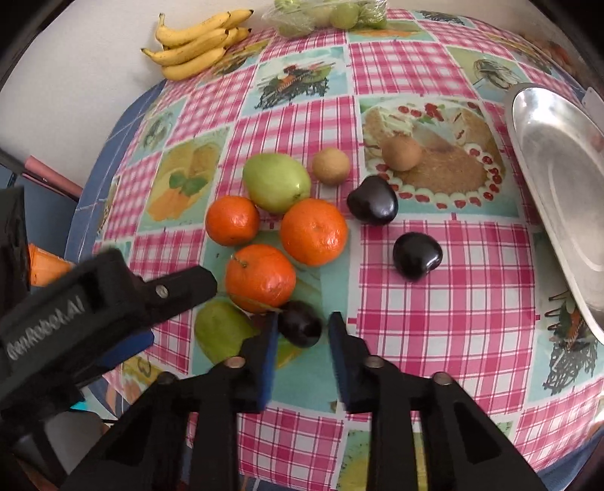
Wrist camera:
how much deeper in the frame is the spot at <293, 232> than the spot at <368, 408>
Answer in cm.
5.5 cm

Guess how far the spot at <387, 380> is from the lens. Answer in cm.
6.6 cm

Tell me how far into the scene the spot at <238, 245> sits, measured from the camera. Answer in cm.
16.5 cm

